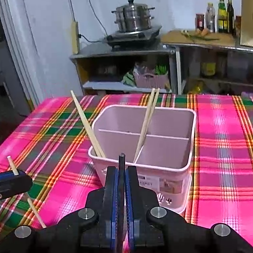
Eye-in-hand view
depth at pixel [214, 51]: 129.7 centimetres
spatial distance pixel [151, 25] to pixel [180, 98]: 112.7 centimetres
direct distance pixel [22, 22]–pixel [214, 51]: 129.2 centimetres
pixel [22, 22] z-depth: 99.4 centimetres
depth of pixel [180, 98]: 60.4 centimetres
